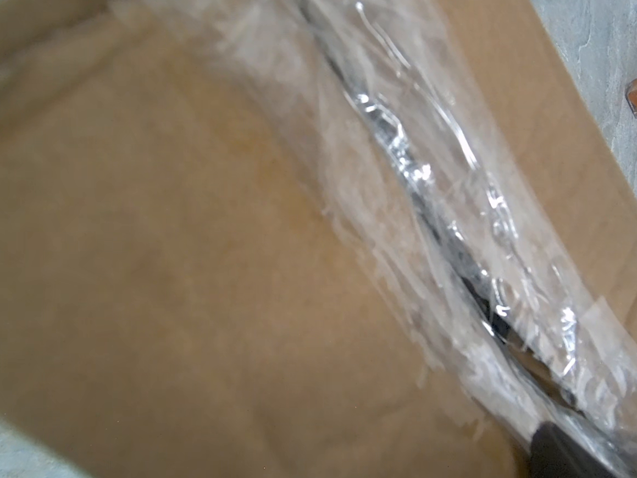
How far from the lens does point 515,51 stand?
9.4 centimetres

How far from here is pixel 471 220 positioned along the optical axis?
85 millimetres

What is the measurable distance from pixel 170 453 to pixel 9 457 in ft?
0.472

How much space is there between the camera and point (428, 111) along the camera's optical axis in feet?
0.261

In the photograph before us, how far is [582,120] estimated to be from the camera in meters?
0.106

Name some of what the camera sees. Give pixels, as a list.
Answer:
- box [192, 252]

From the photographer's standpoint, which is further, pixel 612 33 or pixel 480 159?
pixel 612 33

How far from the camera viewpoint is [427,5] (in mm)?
78

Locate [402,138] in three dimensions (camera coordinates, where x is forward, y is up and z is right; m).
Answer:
(0.079, 0.021, 0.019)

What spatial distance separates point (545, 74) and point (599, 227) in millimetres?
46

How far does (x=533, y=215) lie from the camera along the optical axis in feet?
0.294

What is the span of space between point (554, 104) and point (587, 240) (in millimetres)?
38

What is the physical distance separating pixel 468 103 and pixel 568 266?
5.0 cm

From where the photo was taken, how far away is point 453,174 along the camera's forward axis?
0.083 metres

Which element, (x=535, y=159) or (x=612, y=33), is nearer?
(x=535, y=159)

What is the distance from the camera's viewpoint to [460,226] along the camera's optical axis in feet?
0.276

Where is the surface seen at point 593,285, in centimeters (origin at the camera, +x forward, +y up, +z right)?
(9.6, -1.2, 7.8)

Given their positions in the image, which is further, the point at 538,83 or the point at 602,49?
the point at 602,49
